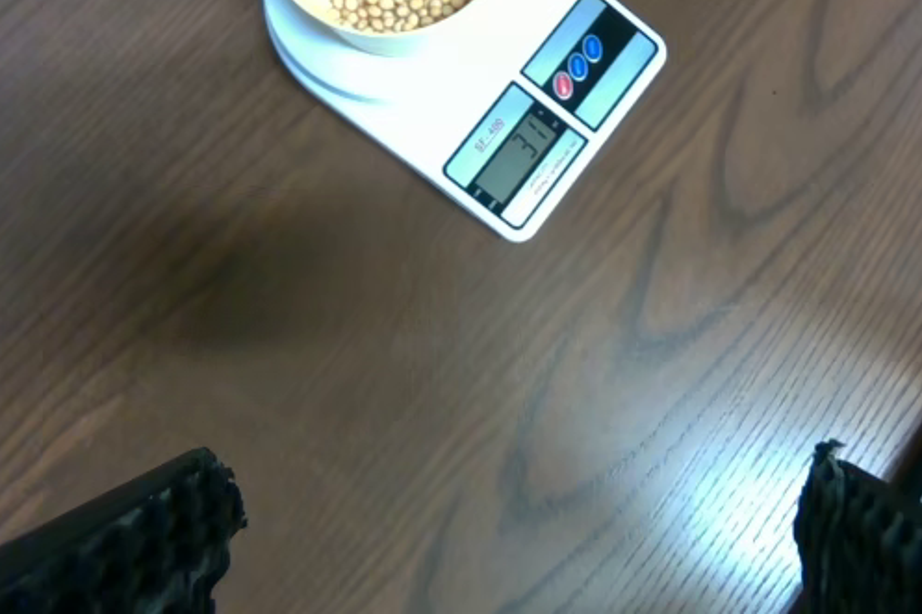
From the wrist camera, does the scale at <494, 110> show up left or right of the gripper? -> left
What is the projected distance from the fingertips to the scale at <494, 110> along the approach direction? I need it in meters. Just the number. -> 0.279
